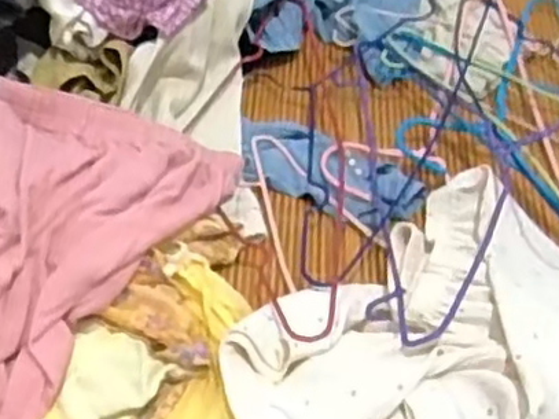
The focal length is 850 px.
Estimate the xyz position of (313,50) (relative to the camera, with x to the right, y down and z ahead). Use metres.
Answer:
(0.034, -0.157, 0.863)

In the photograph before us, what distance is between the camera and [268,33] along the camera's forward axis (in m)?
0.834

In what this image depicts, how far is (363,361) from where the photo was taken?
22.87 inches

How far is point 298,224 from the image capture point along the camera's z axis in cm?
71.3

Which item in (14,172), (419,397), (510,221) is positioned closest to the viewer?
(419,397)

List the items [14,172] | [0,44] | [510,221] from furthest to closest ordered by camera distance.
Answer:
[0,44]
[510,221]
[14,172]

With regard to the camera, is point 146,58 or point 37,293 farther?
point 146,58

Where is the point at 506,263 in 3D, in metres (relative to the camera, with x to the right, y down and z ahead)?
(0.171, 0.041, 0.644)

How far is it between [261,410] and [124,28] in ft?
1.172

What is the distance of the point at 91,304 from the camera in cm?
59.5

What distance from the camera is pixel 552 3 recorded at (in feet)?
3.075

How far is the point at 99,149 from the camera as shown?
2.225 ft

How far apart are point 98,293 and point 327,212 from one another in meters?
0.213

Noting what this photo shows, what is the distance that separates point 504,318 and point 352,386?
4.70 inches

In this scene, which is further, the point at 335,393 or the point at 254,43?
the point at 254,43

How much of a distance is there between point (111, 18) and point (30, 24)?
118 mm

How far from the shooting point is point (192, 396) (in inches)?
22.59

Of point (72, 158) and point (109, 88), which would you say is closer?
point (72, 158)

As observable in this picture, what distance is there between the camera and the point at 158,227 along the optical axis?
0.626 m

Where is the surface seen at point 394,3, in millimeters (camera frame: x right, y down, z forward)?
(119, -211, 900)

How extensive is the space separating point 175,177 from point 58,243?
10.3 cm

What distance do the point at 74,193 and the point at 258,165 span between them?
6.82 inches

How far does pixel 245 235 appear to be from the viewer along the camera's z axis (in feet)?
2.255
